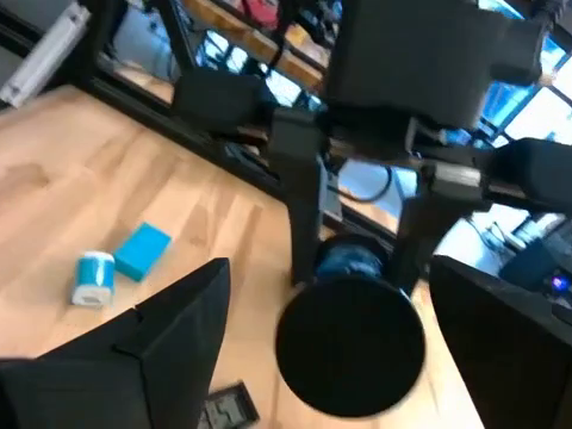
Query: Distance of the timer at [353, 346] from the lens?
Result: 0.116 m
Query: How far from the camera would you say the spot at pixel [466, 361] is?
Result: 0.088 m
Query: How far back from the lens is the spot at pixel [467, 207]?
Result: 0.160 m
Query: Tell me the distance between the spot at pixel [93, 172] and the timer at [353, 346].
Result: 0.415 m
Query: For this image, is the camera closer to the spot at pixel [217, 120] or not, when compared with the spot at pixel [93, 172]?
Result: yep
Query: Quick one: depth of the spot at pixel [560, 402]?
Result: 0.060 m
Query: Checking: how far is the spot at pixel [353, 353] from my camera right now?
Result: 0.116 m
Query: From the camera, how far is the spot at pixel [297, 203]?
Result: 0.177 m
